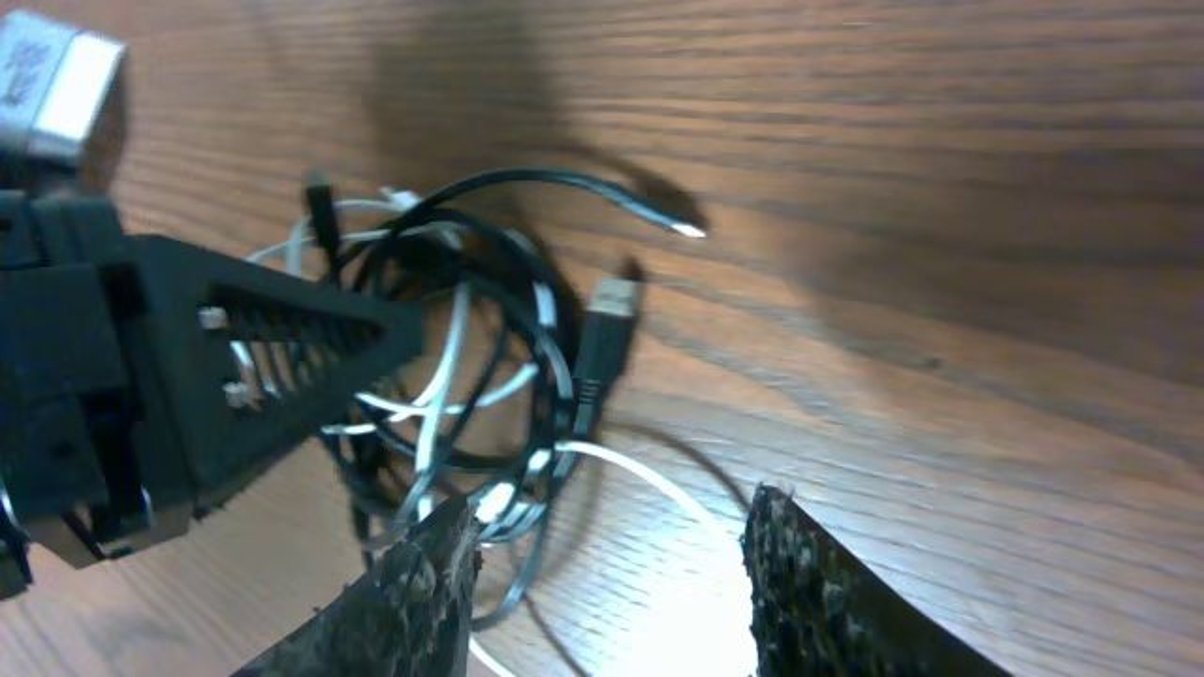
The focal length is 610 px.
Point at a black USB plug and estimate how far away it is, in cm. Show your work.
Position in the image: (608, 331)
Edges: (585, 438), (619, 278)
Size in pixels = √((619 - 585)² + (438 - 278)²) = 164 px
Physical size ≈ 5.3 cm
Depth = focal length · physical size / size in pixels = 610 · 5.3 / 164 = 19.7 cm
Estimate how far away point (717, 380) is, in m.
0.184
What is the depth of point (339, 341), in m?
0.184
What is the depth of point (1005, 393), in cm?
14.8
